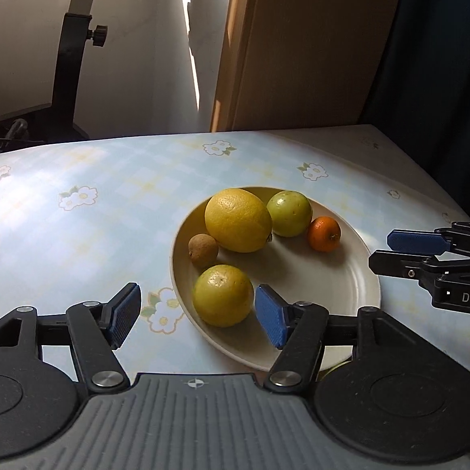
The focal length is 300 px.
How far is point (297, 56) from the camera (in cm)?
41.6
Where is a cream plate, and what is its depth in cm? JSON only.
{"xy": [356, 288], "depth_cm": 25.7}
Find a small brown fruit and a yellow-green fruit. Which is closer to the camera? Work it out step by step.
Small brown fruit: at (203, 250), depth ≈ 25.6 cm
Yellow-green fruit: at (223, 296), depth ≈ 20.6 cm
Depths: 20.6 < 25.6
Answer: yellow-green fruit
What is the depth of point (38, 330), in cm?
8.1
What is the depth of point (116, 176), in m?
0.350
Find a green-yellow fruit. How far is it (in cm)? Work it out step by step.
Location: (288, 213)
Edge pixels: (284, 190), (296, 236)
Span in pixels = √((296 - 284)² + (236 - 190)²) = 48 px
True span ≈ 4.6 cm
Distance from the camera = focal length · true span / span in pixels = 300 · 4.6 / 48 = 28.8 cm
